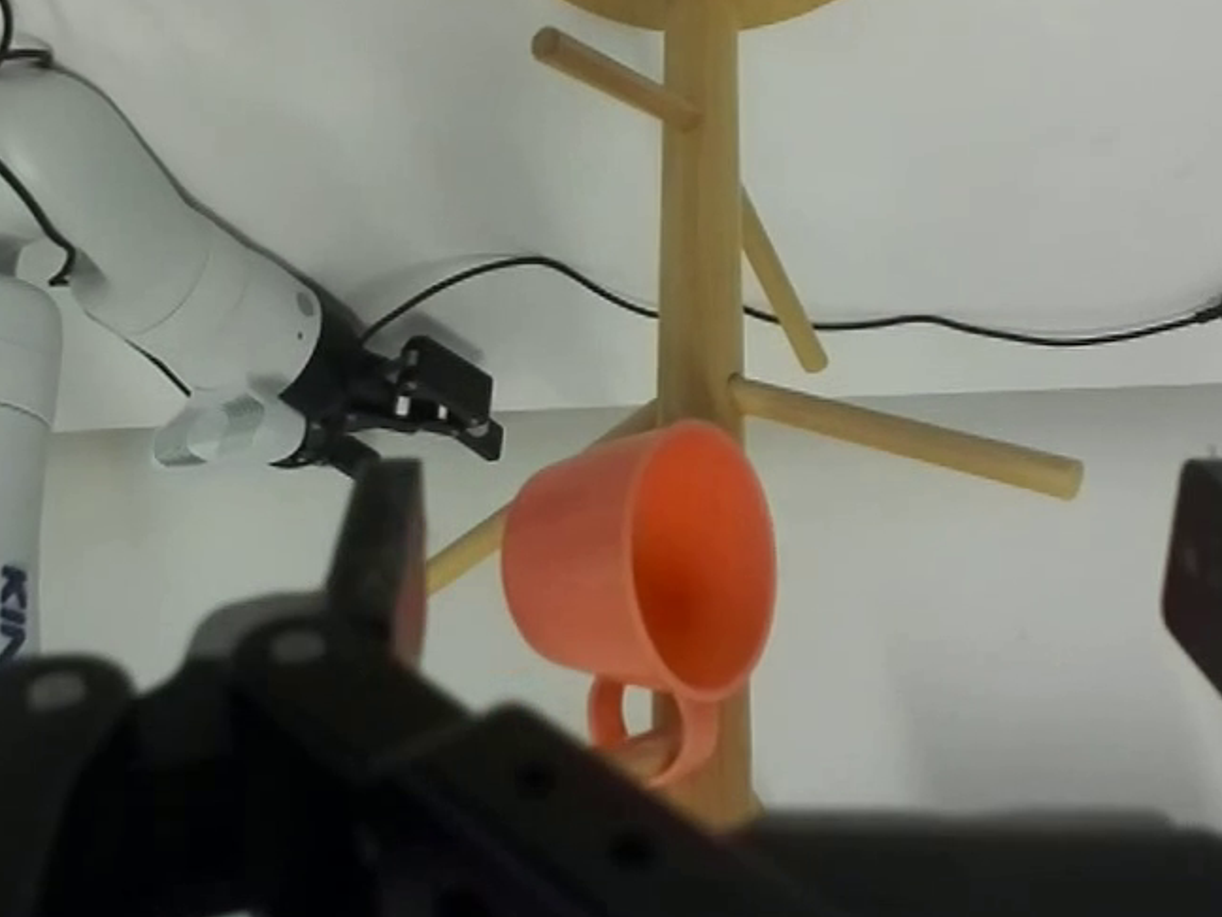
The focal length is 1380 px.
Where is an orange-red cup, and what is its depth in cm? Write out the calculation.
Position in the image: (613, 570)
Edge pixels: (592, 450), (717, 737)
Size in the image = sqrt((717 - 592)^2 + (737 - 450)^2) = 313 px
Actual size ≈ 6.9 cm
Distance from the camera = focal length * actual size / size in the image = 1380 * 6.9 / 313 = 30.4 cm
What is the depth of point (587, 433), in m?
0.87
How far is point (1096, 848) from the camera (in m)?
0.09
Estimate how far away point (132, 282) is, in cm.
64.5
